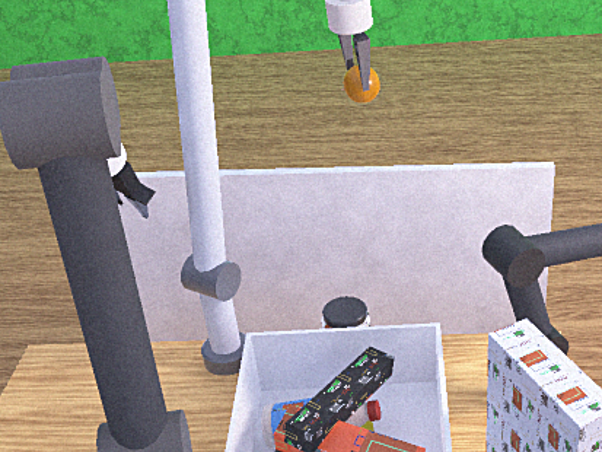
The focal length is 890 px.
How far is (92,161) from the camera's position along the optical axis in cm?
98.5

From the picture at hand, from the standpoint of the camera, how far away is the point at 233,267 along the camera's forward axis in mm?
1417

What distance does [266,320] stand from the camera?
1878 mm

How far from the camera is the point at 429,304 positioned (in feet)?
5.934

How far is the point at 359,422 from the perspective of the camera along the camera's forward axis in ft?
4.197

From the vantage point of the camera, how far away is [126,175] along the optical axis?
4.086 feet

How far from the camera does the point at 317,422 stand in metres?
1.187

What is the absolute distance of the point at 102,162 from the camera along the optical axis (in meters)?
0.999

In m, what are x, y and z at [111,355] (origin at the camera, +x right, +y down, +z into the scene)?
(-0.216, 0.150, 1.060)

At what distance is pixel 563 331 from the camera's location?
8.378ft
